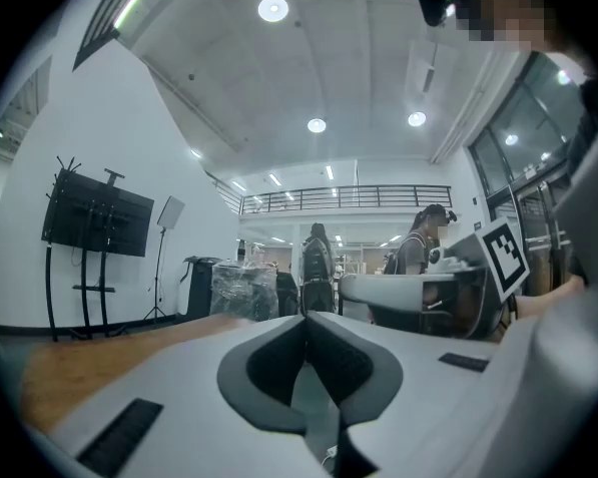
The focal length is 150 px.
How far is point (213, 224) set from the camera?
2761 mm

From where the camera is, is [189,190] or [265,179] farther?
[265,179]

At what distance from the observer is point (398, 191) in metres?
4.43

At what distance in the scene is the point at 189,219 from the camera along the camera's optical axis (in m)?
2.21

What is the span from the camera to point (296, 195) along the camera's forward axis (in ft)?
17.92

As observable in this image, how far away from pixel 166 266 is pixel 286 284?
1817mm

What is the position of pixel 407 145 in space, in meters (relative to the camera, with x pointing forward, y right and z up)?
(4.168, 3.805, 3.335)

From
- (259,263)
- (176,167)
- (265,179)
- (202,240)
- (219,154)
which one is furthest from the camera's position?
(265,179)

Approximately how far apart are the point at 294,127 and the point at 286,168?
6.644ft

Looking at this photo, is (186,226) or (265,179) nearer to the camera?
(186,226)

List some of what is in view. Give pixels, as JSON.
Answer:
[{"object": "tabletop", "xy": [102, 351]}]

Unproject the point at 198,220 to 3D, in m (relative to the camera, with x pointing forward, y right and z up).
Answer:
(2.400, -1.765, 0.320)

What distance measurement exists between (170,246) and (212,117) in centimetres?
512.1

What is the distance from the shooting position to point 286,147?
5329 millimetres

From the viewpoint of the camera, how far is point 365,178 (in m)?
5.12

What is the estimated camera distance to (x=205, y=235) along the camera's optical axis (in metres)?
2.56

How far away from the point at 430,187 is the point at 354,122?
335.3 centimetres

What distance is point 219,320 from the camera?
2.475 feet
